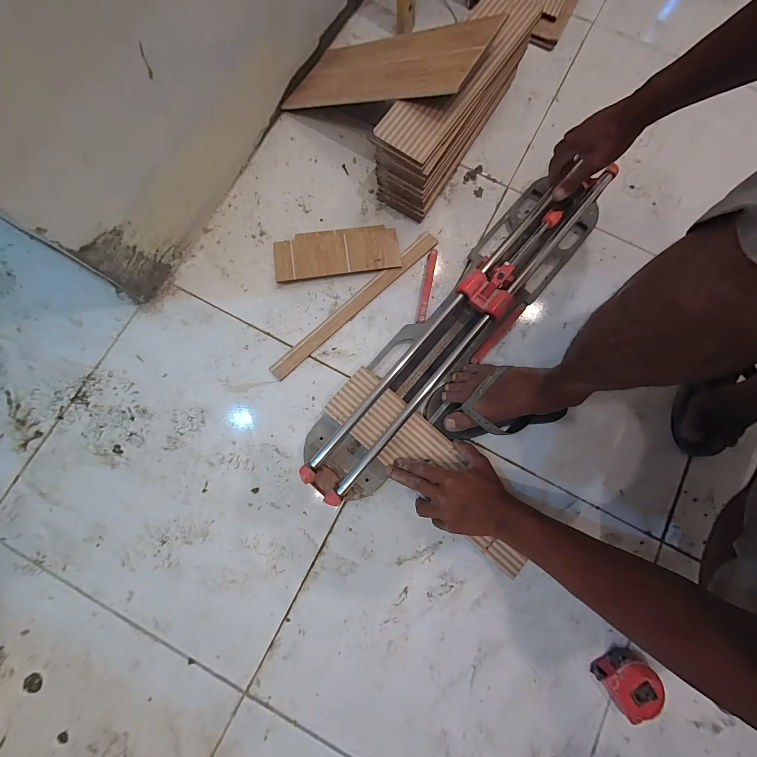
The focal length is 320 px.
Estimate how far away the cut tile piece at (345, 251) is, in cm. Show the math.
Edge pixels: (274, 260), (398, 244)
Actual span ≈ 23.4 cm
Span in pixels = √((398 - 274)² + (260 - 244)²) = 125 px
Depth = focal length × actual span / span in pixels = 320 × 23.4 / 125 = 59.9 cm
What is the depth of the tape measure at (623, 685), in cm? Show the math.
Edge pixels: (607, 650), (656, 716)
Actual span ≈ 12.2 cm
Span in pixels = √((656 - 607)² + (716 - 650)²) = 82 px
Depth = focal length × actual span / span in pixels = 320 × 12.2 / 82 = 47.6 cm
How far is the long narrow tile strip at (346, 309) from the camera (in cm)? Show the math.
Edge pixels: (272, 375), (434, 235)
Actual span ≈ 39.2 cm
Span in pixels = √((434 - 272)² + (375 - 235)²) = 214 px
Depth = focal length × actual span / span in pixels = 320 × 39.2 / 214 = 58.6 cm
